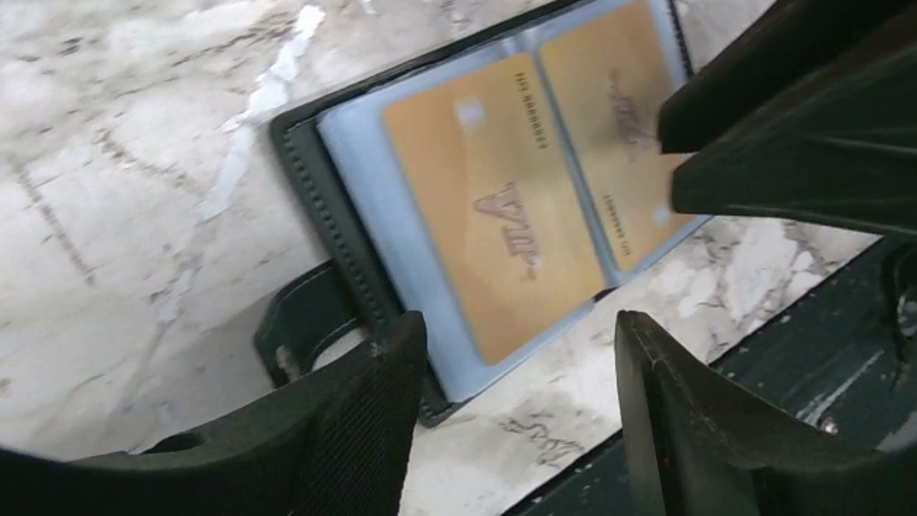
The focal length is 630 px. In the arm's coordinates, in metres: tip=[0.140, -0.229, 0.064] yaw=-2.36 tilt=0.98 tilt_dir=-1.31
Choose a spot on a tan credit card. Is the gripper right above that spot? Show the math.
Tan credit card: pixel (474, 136)
Where the gripper would land: (433, 299)
Error right in the image: about 0.014 m
Error up in the image: about 0.048 m
Image right, in the arm's axes = (cos(yaw), sin(yaw)) = (cos(-2.36), sin(-2.36)) = (-0.710, -0.704)
Image up, in the arm's axes = (-sin(yaw), cos(yaw)) = (0.704, -0.710)
Move = error right * image right + error up * image up = 0.014 * (-0.710, -0.704) + 0.048 * (0.704, -0.710) = (0.024, -0.044) m
Goal = tip + move = (0.140, -0.229) + (0.024, -0.044) = (0.164, -0.273) m
Distance to move = sqrt(0.024^2 + (-0.044)^2) = 0.050 m
Lined up (within 0.02 m)? 0.050 >= 0.02, so no
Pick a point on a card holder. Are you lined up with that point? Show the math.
Card holder: pixel (341, 296)
Where the gripper would land: (433, 299)
Error right in the image: about -0.024 m
Error up in the image: about 0.003 m
Image right, in the arm's axes = (cos(yaw), sin(yaw)) = (cos(-2.36), sin(-2.36)) = (-0.710, -0.704)
Image up, in the arm's axes = (-sin(yaw), cos(yaw)) = (0.704, -0.710)
Move = error right * image right + error up * image up = -0.024 * (-0.710, -0.704) + 0.003 * (0.704, -0.710) = (0.019, 0.015) m
Goal = tip + move = (0.140, -0.229) + (0.019, 0.015) = (0.159, -0.214) m
Distance to move = sqrt(0.019^2 + 0.015^2) = 0.024 m
Lined up (within 0.02 m)? 0.024 >= 0.02, so no
